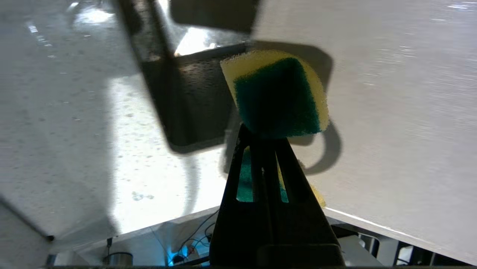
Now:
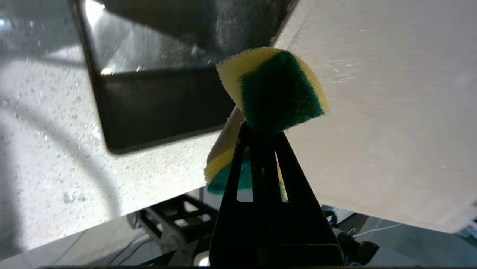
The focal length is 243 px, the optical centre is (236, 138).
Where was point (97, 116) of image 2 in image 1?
[154, 113]
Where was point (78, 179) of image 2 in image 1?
[144, 179]
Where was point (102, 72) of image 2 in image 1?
[176, 52]
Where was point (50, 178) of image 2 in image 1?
[117, 178]
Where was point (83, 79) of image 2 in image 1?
[132, 72]
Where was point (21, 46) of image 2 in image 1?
[59, 40]
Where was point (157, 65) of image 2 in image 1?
[233, 38]
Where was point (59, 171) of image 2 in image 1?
[124, 171]
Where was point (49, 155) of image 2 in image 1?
[112, 156]
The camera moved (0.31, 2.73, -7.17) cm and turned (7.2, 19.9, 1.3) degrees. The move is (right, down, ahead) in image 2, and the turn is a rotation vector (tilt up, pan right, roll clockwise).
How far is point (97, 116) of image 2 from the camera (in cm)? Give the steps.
Same point in image 1: (154, 113)
Lens distortion: small
Without the rotation = (154, 113) rotated by (-7.2, -19.9, -1.3) degrees = (43, 145)
Parallax in x = 43 - 97 = -54 px
Pixels from centre = 43 - 236 = -193 px
Depth = (focal length × move right - pixels from centre × move ahead) / parallax = (243 × 0.31 - (-193) × (-7.17)) / (-54) = (75.33 - 1383.81) / (-54) = -1308.48 / (-54) = 24.2 cm
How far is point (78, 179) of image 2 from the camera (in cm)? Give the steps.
Same point in image 1: (144, 179)
Lens distortion: small
Without the rotation = (144, 179) rotated by (-7.2, -19.9, -1.3) degrees = (23, 229)
Parallax in x = 23 - 78 = -55 px
Pixels from centre = 23 - 236 = -213 px
Depth = (focal length × move right - pixels from centre × move ahead) / parallax = (243 × 0.31 - (-213) × (-7.17)) / (-55) = (75.33 - 1527.21) / (-55) = -1451.88 / (-55) = 26.4 cm
